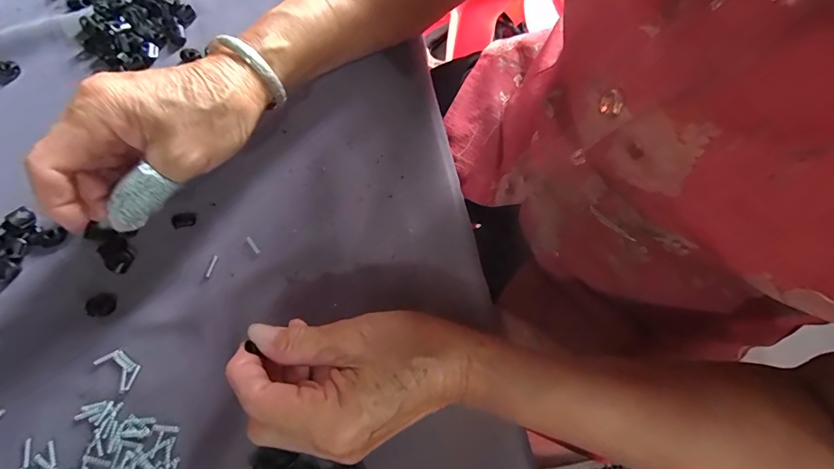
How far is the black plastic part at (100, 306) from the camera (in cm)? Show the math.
Edge pixels: (85, 304), (117, 304)
Physical size ≈ 2.2 cm
Apparent size = 117 - 85 = 32 px
Focal length ≈ 410 px
Depth = focal length * physical size / apparent size = 410 * 2.2 / 32 = 28.2 cm
